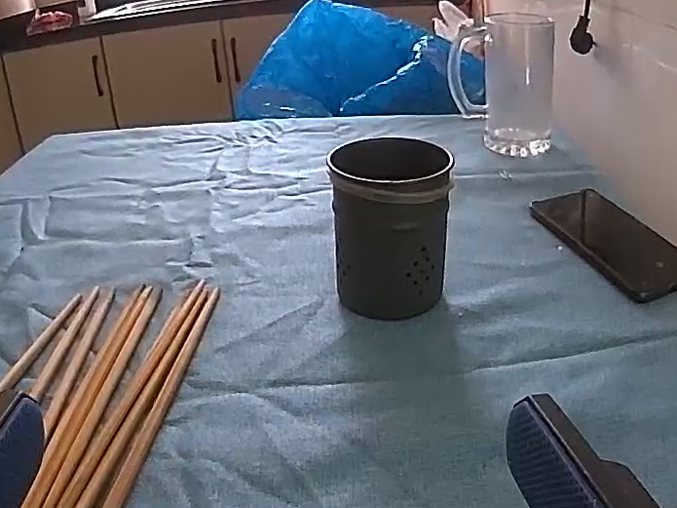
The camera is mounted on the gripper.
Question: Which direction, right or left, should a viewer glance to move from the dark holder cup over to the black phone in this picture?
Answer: right

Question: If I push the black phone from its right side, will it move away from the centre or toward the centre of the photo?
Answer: toward the centre

